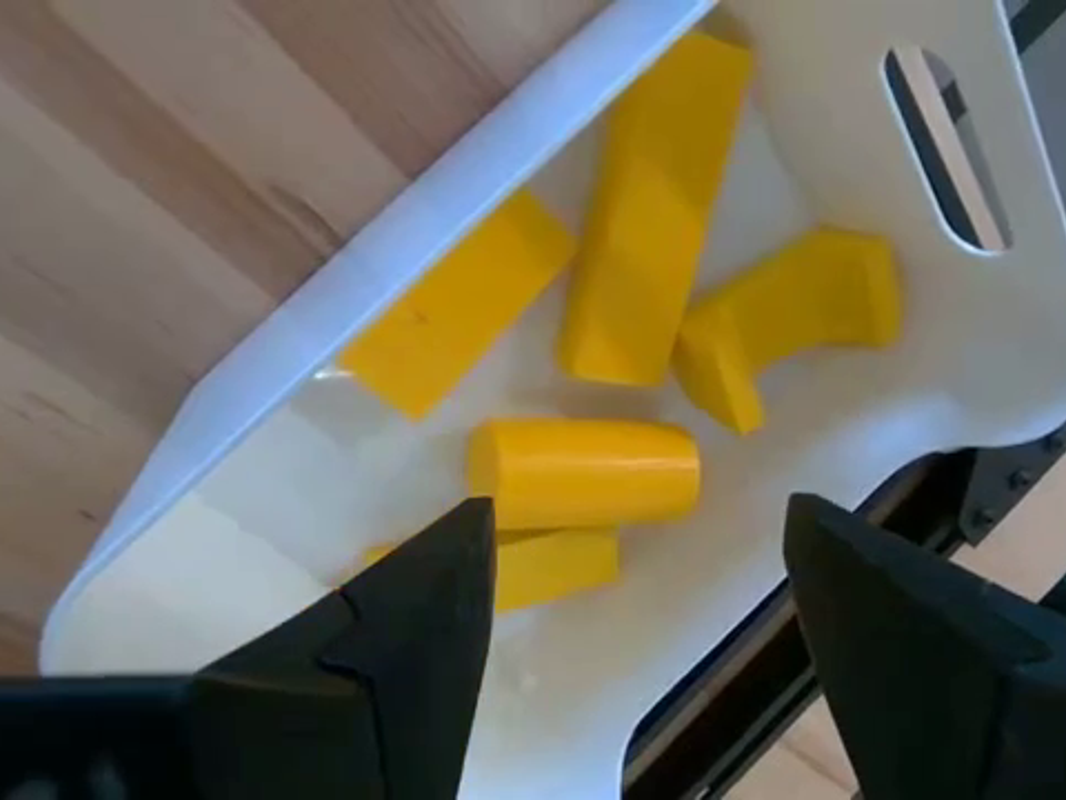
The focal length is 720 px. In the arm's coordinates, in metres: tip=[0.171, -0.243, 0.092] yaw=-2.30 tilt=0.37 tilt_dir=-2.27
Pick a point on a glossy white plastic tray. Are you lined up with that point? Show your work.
Glossy white plastic tray: pixel (1011, 265)
Where the gripper would land: (481, 348)
Offset right in the image ~ 0.116 m
Offset up in the image ~ 0.027 m
Image right, in the arm's axes = (cos(yaw), sin(yaw)) = (cos(-2.30), sin(-2.30)) = (-0.666, -0.746)
Image up, in the arm's axes = (-sin(yaw), cos(yaw)) = (0.746, -0.666)
Move = offset right * image right + offset up * image up = 0.116 * (-0.666, -0.746) + 0.027 * (0.746, -0.666) = (-0.057, -0.105) m
New position = tip + move = (0.171, -0.243) + (-0.057, -0.105) = (0.114, -0.348) m
Length of the move = sqrt((-0.057)**2 + (-0.105)**2) = 0.119 m
Lined up (within 0.02 m)? 0.119 >= 0.02, so no
